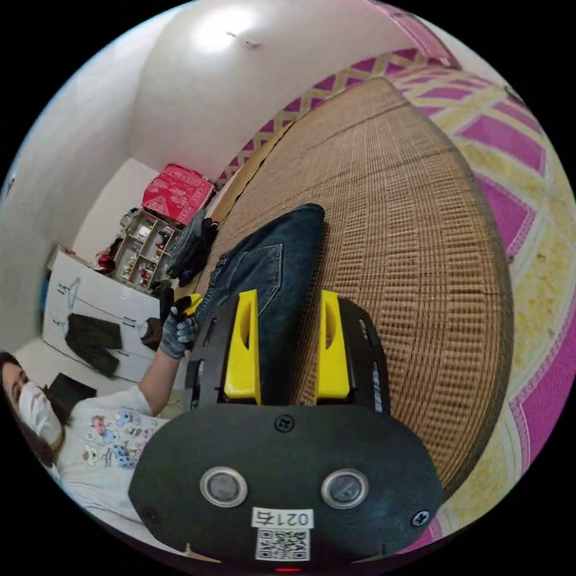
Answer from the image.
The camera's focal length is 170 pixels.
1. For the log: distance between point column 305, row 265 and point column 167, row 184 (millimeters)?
Approx. 3589 millimeters.
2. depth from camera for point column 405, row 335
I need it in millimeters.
Approx. 145 millimeters.
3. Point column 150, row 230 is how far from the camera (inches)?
Approx. 95.9 inches.
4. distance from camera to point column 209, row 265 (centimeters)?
Approx. 77.7 centimeters.
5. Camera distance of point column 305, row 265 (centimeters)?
Approx. 24.5 centimeters.
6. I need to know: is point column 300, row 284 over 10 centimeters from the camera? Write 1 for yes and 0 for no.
1
